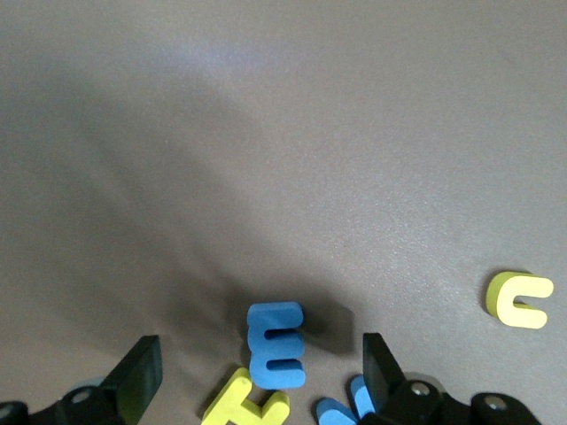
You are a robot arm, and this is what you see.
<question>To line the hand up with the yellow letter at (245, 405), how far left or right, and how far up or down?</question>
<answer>0.7 centimetres to the left / 2.3 centimetres down</answer>
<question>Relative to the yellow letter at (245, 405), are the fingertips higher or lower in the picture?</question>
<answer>higher</answer>
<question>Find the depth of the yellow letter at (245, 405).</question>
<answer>15.0 centimetres</answer>
